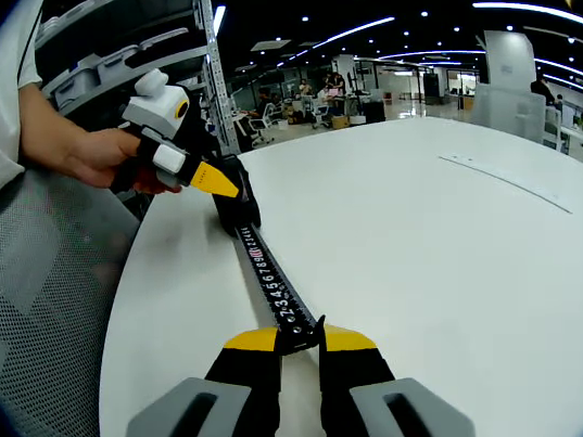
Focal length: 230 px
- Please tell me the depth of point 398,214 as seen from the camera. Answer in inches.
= 9.7
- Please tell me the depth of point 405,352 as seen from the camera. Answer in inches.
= 4.5
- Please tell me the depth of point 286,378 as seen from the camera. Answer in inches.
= 4.6
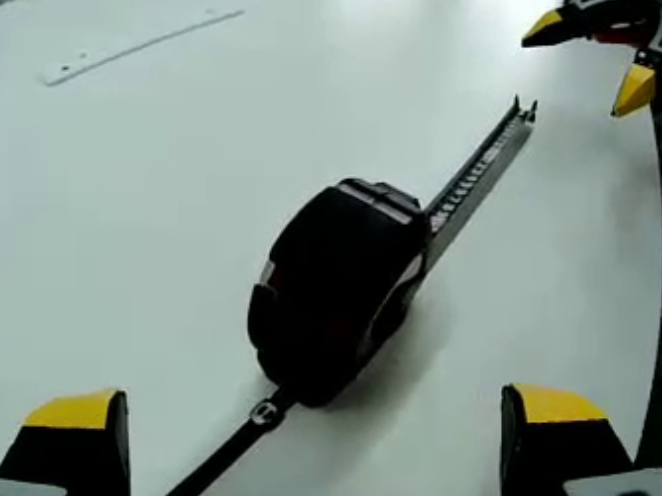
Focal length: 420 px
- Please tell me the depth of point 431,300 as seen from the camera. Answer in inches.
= 8.6
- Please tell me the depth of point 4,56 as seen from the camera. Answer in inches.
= 15.6
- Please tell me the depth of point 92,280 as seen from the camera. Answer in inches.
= 8.1
